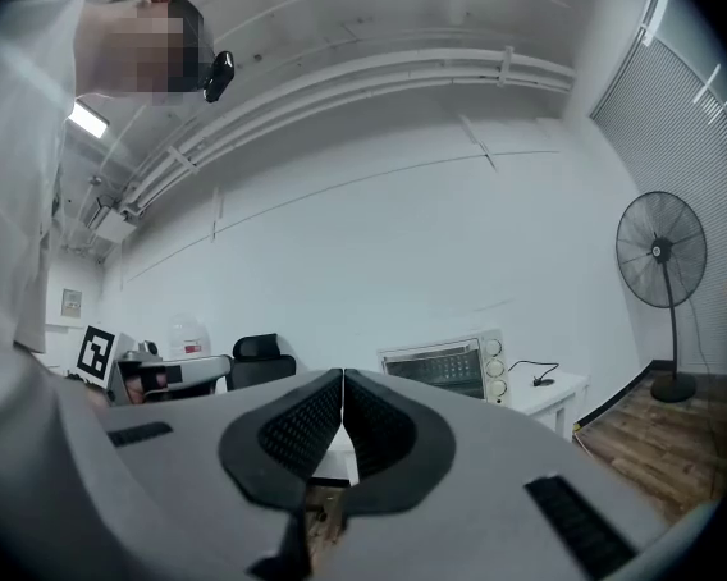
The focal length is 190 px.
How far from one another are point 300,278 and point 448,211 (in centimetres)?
109.7

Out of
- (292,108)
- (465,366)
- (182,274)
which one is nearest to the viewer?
(465,366)

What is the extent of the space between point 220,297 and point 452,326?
1.735 meters

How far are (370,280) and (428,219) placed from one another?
55.4 centimetres

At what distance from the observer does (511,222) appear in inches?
42.91

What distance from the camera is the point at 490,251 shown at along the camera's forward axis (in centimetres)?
109.2

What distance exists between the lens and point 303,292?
1.252 metres

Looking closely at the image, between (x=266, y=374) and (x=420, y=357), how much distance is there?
3.188 feet

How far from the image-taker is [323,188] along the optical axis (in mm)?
1361

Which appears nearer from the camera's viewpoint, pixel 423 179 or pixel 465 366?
pixel 465 366

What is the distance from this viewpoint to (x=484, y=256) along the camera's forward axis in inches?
43.11

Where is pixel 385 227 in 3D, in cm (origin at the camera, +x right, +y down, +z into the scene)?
(15.1, -41.5, 122.7)

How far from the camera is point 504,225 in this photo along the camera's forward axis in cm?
109.5

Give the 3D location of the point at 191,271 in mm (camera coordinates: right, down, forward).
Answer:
(-1701, -161, 1488)

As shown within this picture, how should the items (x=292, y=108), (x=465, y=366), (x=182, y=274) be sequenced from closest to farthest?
(x=465, y=366) → (x=292, y=108) → (x=182, y=274)

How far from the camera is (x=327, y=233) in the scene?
1.289 meters

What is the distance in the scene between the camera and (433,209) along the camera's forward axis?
1.192m

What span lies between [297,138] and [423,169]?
129.1 cm

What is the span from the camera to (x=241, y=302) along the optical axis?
4.352 feet

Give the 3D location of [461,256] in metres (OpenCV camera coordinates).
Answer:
(0.605, -0.202, 1.120)

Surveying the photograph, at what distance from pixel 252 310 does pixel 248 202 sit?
999 millimetres

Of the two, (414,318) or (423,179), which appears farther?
(423,179)

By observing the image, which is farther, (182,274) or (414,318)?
(182,274)
